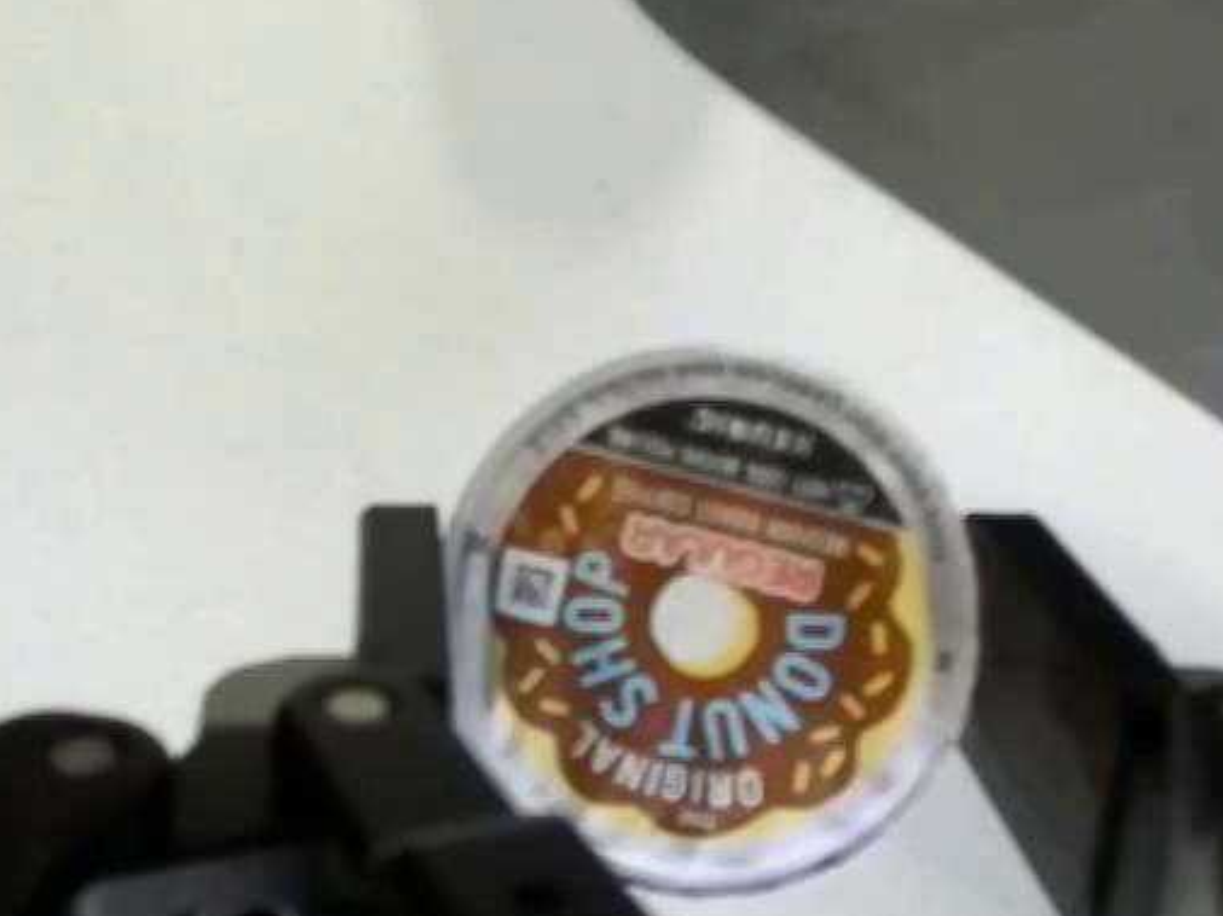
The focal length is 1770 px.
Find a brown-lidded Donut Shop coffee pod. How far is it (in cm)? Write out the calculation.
Position in the image: (709, 554)
Opposite edges: (699, 352), (726, 890)
Apparent span = sqrt((726 - 699)^2 + (890 - 352)^2) = 539 px
Real span ≈ 4.8 cm
Distance = focal length * real span / apparent span = 1770 * 4.8 / 539 = 15.8 cm
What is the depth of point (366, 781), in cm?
11.4
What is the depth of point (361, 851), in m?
0.105
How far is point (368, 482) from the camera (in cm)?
24.6
